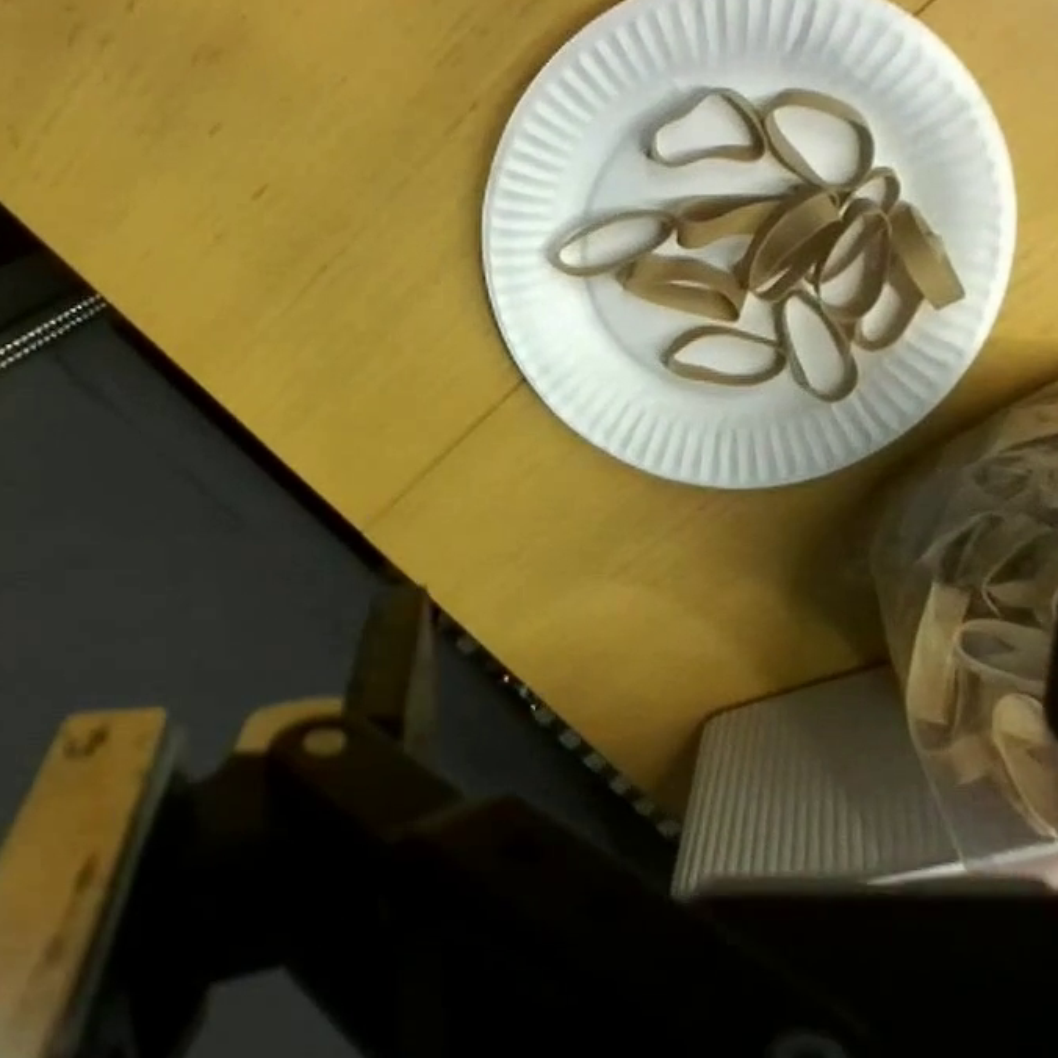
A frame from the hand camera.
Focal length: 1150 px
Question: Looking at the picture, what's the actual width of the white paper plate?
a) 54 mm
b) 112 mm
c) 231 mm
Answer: c

